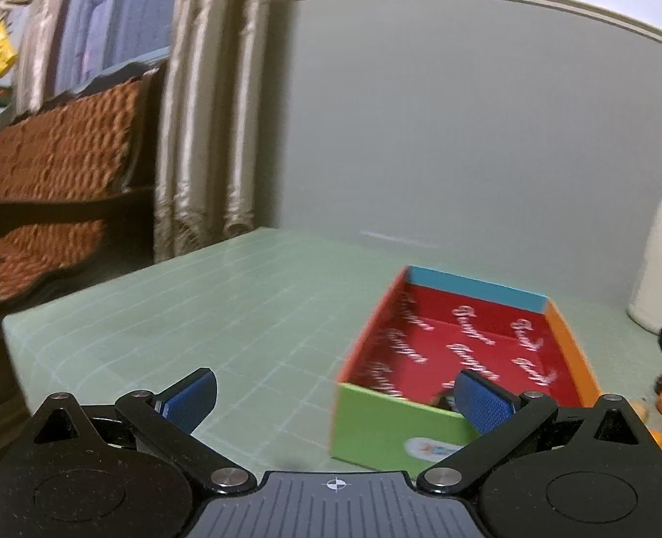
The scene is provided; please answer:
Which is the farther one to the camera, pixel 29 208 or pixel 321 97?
pixel 321 97

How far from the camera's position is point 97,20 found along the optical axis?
1230 millimetres

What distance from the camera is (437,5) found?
546 mm

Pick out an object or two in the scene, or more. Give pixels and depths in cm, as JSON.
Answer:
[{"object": "cardboard box", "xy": [385, 429], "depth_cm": 17.6}]

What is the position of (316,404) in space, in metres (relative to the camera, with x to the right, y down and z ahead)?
(-0.011, 0.096, 0.246)

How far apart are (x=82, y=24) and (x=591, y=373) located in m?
2.275

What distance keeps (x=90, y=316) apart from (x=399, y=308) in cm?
32.6

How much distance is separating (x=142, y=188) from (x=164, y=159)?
0.334 ft

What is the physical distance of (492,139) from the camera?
1.889 feet

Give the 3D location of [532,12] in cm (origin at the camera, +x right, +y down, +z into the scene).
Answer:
(37.0, -48.3, 47.4)

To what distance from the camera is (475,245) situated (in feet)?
2.078

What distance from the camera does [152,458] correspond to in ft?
0.198

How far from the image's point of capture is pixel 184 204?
68.0cm

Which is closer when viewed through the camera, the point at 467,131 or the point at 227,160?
the point at 467,131

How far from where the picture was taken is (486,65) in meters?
0.544

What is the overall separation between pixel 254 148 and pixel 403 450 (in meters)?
0.670

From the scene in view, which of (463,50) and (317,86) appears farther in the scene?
(317,86)

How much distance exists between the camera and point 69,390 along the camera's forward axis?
21.2cm
